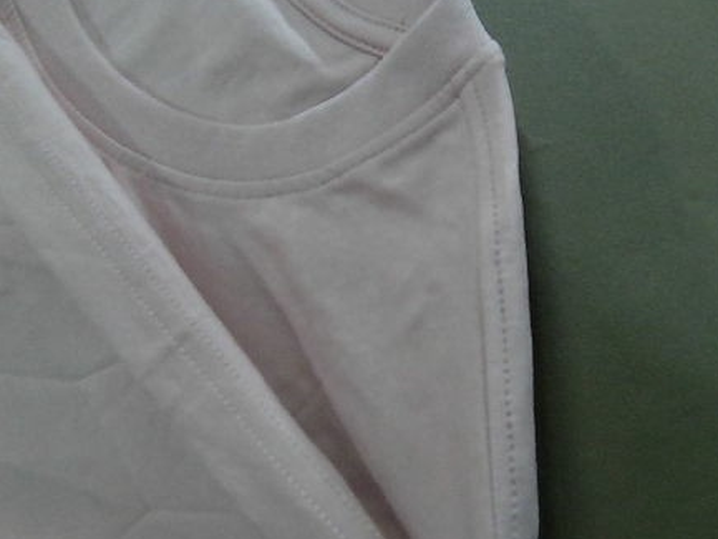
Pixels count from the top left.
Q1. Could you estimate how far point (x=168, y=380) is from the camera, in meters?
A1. 0.204 meters from the camera.

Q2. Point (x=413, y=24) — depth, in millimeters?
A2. Maybe 204 millimeters.

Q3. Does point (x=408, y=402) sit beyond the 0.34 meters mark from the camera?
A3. no

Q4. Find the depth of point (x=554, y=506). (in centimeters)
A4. Around 18.6 centimeters.

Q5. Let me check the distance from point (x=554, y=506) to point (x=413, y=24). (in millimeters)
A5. They're about 130 millimeters apart.

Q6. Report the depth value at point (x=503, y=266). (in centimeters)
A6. Its depth is about 18.3 centimeters.

